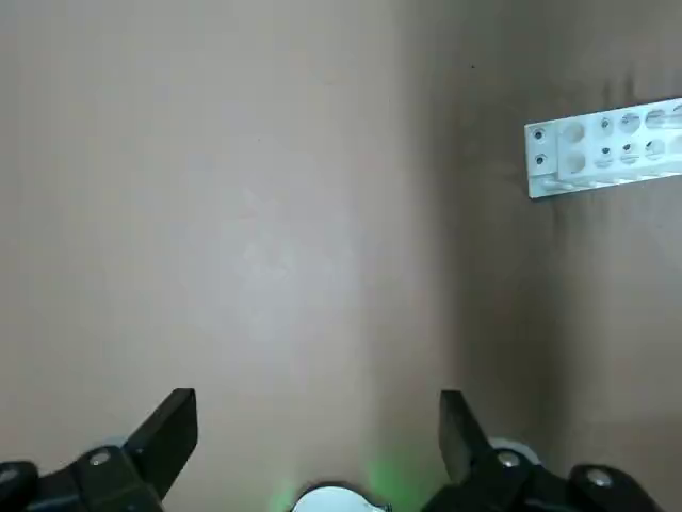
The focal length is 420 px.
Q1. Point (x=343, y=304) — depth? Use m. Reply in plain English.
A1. Seen from the camera, point (x=343, y=304) lies at a depth of 0.626 m.

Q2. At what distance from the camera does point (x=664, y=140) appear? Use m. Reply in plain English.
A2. The z-distance from the camera to point (x=664, y=140) is 0.485 m.

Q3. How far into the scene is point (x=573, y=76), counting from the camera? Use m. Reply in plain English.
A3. The range from the camera to point (x=573, y=76) is 0.541 m.

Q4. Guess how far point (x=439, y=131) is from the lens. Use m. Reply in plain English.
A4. In camera coordinates, point (x=439, y=131) has a depth of 0.562 m.

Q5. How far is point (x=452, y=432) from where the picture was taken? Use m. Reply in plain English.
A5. From the viewpoint of this photo, point (x=452, y=432) is 0.119 m away.

